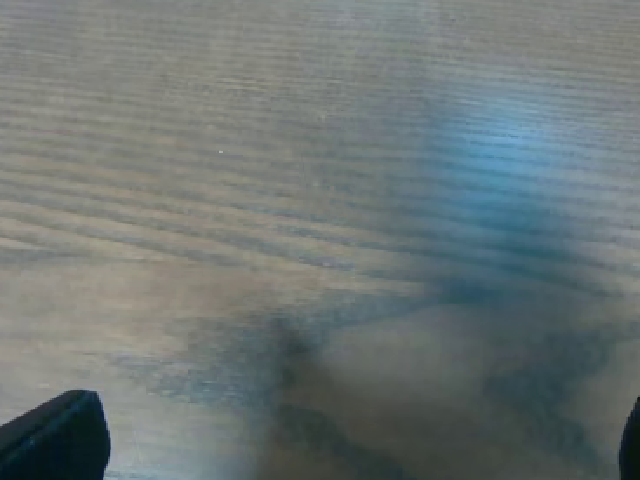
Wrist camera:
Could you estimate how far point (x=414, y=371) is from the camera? 17.8 cm
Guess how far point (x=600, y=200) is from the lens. 19.6 cm
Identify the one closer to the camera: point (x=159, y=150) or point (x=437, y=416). point (x=437, y=416)
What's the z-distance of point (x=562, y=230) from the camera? 19.3 cm
